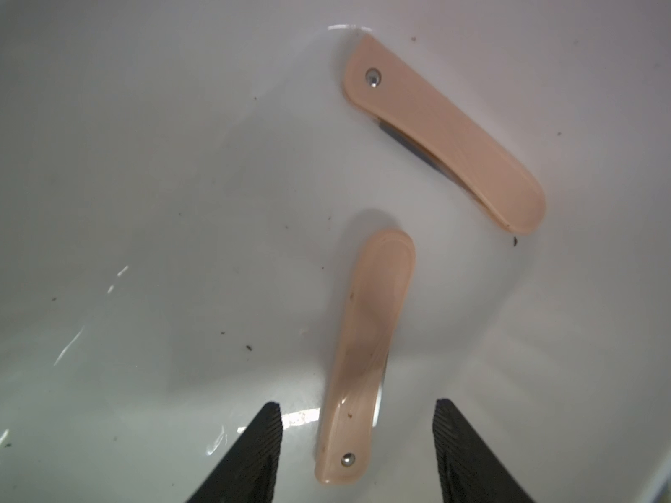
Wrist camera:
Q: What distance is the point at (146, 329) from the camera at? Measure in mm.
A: That's 101mm.
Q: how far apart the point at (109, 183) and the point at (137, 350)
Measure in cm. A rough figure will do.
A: Looks like 5cm.
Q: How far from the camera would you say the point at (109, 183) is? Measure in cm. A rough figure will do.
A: Looks like 10cm.
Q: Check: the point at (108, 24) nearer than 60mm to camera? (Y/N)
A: N
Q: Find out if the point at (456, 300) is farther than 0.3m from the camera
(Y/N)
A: N
